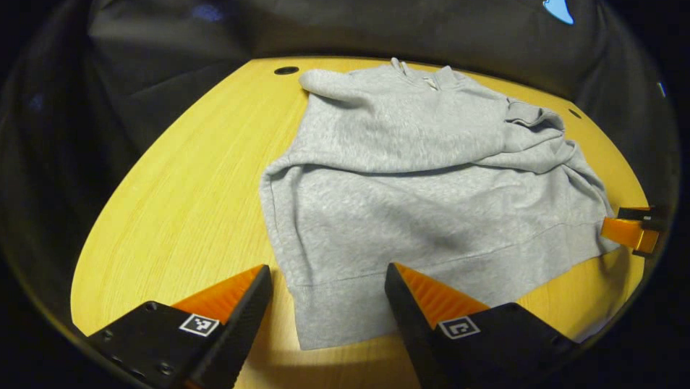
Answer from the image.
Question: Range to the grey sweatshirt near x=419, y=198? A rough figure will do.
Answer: 0.19 meters

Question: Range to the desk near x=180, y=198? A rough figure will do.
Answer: 0.20 meters

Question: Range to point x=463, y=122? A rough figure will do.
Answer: 0.25 meters

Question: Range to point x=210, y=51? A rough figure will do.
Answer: 0.41 meters

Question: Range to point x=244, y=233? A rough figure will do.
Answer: 0.18 meters

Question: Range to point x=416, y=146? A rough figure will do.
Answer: 0.20 meters

